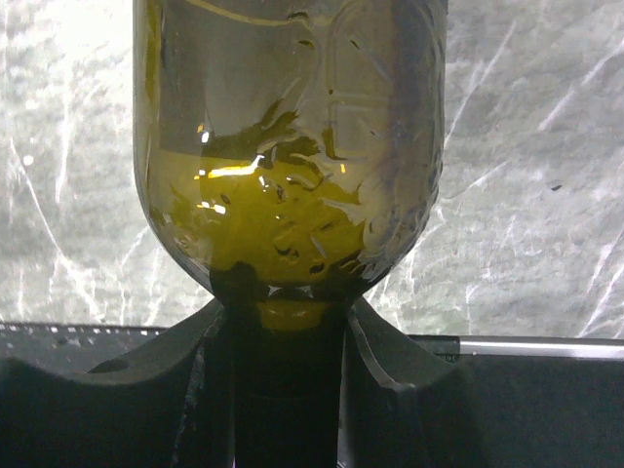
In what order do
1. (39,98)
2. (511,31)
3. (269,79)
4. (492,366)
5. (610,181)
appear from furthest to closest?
(39,98) → (610,181) → (511,31) → (269,79) → (492,366)

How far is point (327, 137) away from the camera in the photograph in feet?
0.312

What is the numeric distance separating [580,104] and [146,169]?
22.6cm

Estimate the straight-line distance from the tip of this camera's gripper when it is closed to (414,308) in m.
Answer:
0.162

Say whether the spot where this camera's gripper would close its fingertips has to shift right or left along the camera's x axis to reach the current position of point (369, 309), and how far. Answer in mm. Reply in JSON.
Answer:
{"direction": "right", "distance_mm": 21}

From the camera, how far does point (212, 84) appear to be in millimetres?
93

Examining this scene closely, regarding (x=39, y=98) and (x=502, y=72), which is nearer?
(x=502, y=72)

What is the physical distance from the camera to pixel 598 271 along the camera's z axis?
0.853 feet

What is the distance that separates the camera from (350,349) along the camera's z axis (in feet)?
0.300

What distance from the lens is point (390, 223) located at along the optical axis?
10.4 centimetres

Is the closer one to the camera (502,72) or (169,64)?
(169,64)

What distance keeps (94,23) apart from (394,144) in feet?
0.741

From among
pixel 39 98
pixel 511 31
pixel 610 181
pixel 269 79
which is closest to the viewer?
pixel 269 79

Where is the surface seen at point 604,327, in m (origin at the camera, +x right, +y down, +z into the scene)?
(0.191, 0.061, 0.275)

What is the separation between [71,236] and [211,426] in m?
0.265

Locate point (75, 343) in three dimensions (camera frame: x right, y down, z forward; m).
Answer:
(-0.195, 0.090, 0.345)

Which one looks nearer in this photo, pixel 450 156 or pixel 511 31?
pixel 511 31

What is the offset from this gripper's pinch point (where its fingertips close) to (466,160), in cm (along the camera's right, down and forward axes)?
(9.6, -6.0, 9.5)

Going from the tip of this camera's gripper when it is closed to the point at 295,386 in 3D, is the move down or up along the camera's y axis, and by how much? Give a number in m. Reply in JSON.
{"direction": "down", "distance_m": 0.024}

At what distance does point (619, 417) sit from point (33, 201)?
1.136 feet

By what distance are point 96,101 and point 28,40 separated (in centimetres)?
5.1

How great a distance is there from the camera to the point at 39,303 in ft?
1.096

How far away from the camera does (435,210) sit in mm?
258

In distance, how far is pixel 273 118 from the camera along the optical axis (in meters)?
0.093

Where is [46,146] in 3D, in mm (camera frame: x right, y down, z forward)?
(-177, -58, 277)

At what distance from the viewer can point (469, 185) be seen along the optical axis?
0.819 feet

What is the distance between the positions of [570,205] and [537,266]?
0.042m
